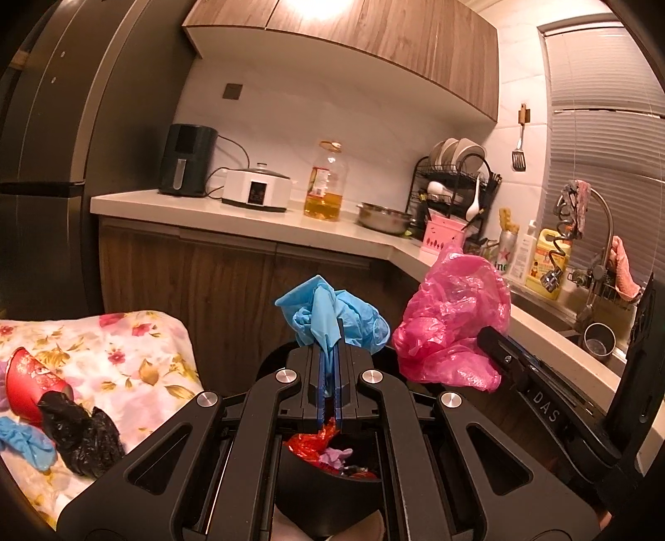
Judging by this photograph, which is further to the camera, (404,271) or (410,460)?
(404,271)

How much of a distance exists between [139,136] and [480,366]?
1163 millimetres

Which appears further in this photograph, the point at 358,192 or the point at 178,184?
the point at 358,192

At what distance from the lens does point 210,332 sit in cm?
73.4

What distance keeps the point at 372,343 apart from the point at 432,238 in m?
0.80

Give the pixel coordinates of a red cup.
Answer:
[29, 387]

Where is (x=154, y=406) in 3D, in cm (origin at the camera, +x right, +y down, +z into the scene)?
(-20.6, 16.7, 21.0)

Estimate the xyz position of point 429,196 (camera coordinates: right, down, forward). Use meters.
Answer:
(0.495, -0.339, 1.151)

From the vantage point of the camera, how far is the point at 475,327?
0.548 feet

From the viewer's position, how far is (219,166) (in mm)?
1069

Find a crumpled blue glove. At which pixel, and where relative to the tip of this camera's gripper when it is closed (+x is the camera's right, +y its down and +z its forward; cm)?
(333, 316), offset (0.2, -1.1, -1.5)

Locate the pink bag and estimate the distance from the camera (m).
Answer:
[453, 321], 0.163 m

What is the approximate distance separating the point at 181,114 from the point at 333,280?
1.11 meters

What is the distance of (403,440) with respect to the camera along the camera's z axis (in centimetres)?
5.3

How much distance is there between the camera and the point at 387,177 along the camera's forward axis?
1.29m

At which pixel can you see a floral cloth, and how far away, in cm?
(125, 358), 26.0 cm

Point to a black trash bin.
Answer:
[328,495]

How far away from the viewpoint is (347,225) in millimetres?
1015

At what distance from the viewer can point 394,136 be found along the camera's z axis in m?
1.23

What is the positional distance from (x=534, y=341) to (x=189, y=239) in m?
0.81

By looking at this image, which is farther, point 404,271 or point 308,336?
point 404,271

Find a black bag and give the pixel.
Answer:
(83, 433)

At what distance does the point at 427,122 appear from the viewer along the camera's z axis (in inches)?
48.32
